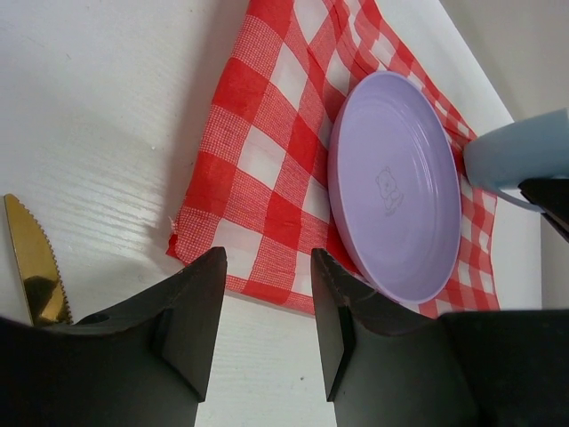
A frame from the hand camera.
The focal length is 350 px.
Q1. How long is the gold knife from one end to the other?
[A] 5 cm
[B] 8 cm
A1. A

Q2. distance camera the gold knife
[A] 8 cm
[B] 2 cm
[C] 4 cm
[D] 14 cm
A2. D

